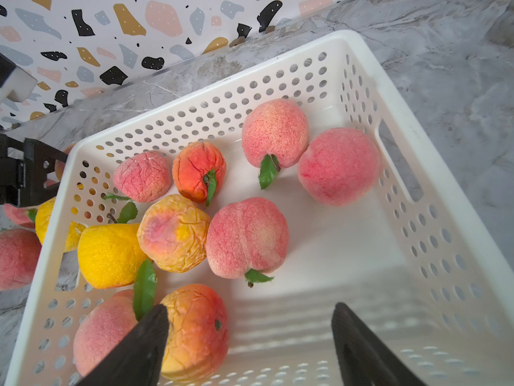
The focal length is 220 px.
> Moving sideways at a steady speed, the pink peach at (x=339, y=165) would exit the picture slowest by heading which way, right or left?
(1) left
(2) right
1
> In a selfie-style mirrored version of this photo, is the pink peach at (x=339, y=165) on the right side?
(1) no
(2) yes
1
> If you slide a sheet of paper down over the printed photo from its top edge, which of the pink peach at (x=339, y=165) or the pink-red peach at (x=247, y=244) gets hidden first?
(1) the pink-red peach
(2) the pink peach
2
